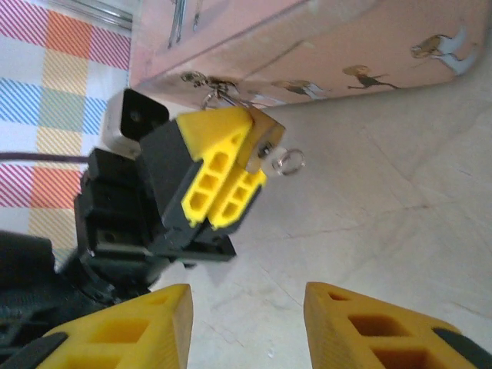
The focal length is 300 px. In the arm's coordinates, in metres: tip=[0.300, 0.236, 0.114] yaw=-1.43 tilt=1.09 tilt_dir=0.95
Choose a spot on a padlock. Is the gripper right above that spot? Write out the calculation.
Padlock: pixel (261, 140)
Spot straight below the gripper: (414, 276)
Offset right in the picture ~ -0.034 m
Offset up in the picture ~ 0.069 m
Picture right, in the arm's axes = (cos(yaw), sin(yaw)) = (cos(-1.43), sin(-1.43)) = (0.140, -0.990)
Picture up, in the arm's axes = (-sin(yaw), cos(yaw)) = (0.990, 0.140)
Move = offset right * picture right + offset up * picture up = -0.034 * (0.140, -0.990) + 0.069 * (0.990, 0.140) = (0.064, 0.043) m
New position = tip + move = (0.300, 0.236) + (0.064, 0.043) = (0.364, 0.279) m
Length of the move = sqrt(0.064**2 + 0.043**2) = 0.077 m
Lined up (within 0.02 m)? 0.077 >= 0.02, so no
